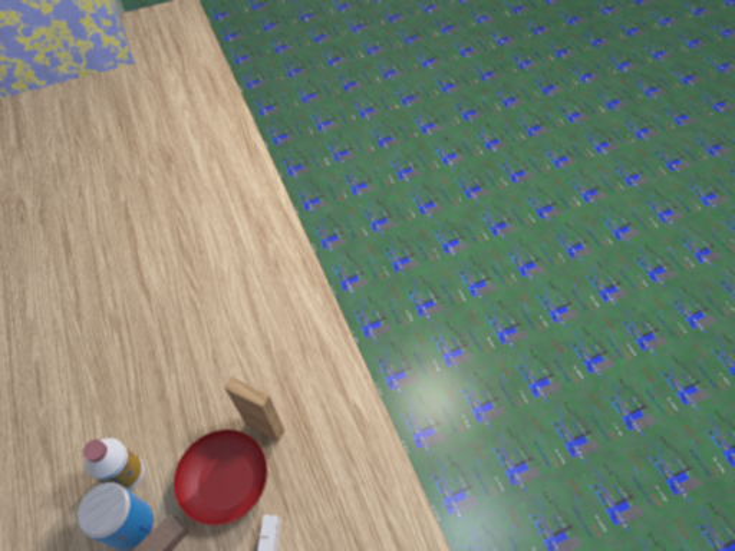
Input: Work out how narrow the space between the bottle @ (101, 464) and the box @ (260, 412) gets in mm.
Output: 173 mm.
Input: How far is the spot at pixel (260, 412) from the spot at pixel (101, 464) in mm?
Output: 240 mm.
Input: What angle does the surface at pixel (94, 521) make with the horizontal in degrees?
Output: 0°.
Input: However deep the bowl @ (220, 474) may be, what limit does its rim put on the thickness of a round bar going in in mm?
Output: 144 mm.
